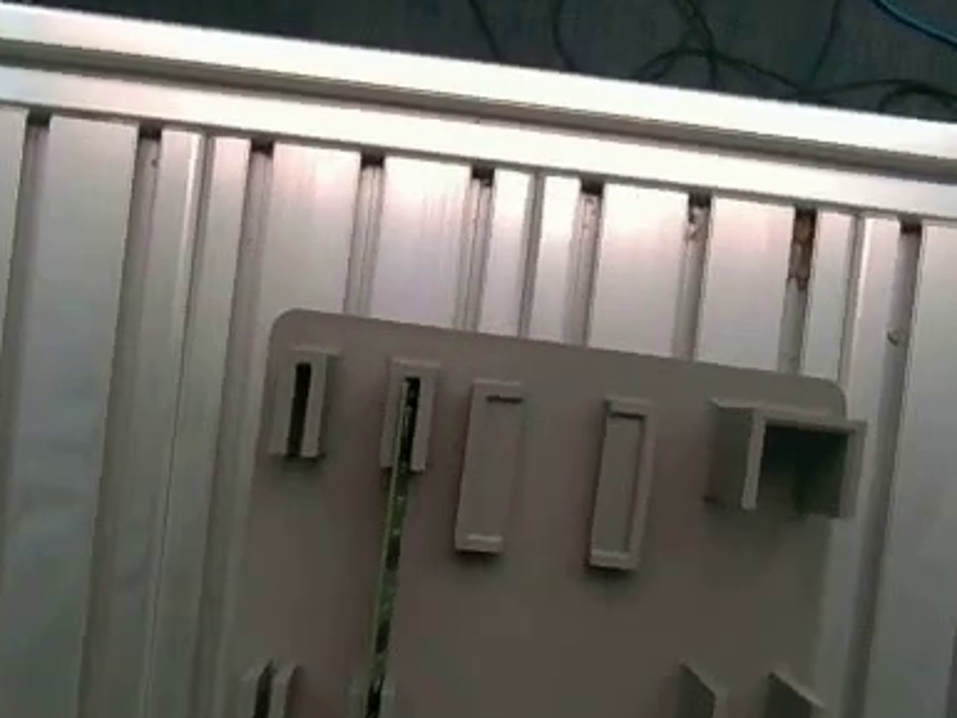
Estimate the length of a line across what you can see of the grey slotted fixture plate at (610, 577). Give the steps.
Physical size ≈ 20.6 cm
Edge pixels: (239, 593), (809, 668)
Size in the image = sqrt((809 - 239)^2 + (668 - 593)^2) = 575 px
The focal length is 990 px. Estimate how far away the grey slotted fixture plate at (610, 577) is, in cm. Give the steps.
Distance from the camera = focal length * physical size / size in the image = 990 * 20.6 / 575 = 35.5 cm
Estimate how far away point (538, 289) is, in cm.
35.5
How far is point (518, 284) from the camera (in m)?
0.358
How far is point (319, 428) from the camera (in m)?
0.327
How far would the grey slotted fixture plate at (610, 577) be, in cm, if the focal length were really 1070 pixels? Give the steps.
Distance from the camera = focal length * physical size / size in the image = 1070 * 20.6 / 575 = 38.3 cm
